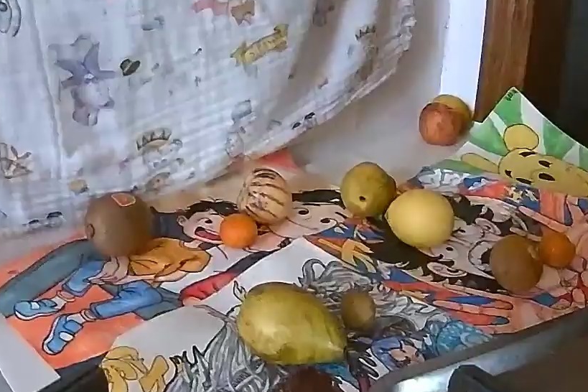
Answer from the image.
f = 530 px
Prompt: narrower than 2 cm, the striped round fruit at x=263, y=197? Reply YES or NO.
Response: NO

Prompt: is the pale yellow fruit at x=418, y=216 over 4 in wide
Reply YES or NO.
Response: NO

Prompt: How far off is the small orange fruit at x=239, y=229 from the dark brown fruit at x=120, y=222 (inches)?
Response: 4.2 in

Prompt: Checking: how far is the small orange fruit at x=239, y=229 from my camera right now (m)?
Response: 0.476 m

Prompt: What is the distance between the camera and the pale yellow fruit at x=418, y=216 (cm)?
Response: 47.5 cm

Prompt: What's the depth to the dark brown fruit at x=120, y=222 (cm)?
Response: 44.0 cm

